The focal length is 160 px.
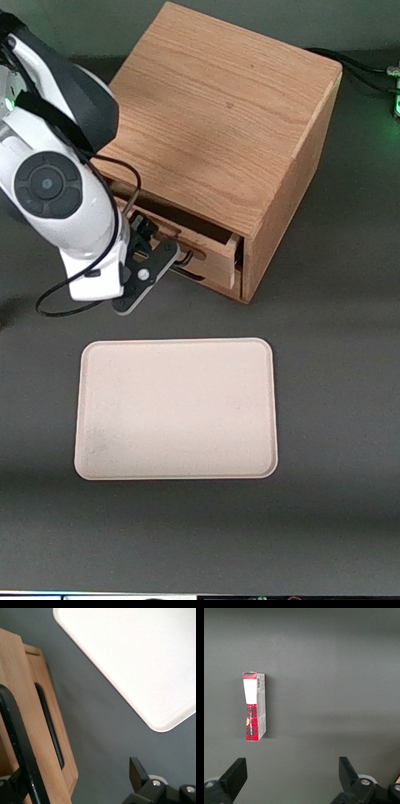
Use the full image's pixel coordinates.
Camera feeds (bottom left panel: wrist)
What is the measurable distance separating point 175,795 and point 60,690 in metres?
0.34

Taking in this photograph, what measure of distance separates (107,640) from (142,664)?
95 mm

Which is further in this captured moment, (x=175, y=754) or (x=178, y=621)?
(x=175, y=754)

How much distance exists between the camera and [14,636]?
191 millimetres

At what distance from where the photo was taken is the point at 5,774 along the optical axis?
14.0 cm

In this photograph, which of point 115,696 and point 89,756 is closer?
point 115,696

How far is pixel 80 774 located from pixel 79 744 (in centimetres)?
8.9

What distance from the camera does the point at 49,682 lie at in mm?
376

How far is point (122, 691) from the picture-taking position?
371mm

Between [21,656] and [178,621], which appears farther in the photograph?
[178,621]

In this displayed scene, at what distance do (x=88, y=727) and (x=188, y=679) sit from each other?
0.841 ft

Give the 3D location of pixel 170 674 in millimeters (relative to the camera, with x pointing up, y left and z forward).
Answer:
(71, -159, 352)

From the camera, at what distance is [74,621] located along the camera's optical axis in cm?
35.2

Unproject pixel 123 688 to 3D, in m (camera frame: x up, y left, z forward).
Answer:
(0.041, -0.059, 0.370)

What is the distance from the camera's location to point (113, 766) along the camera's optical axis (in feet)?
1.36

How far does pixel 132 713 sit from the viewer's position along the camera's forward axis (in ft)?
1.25

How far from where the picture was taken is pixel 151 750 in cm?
39.3
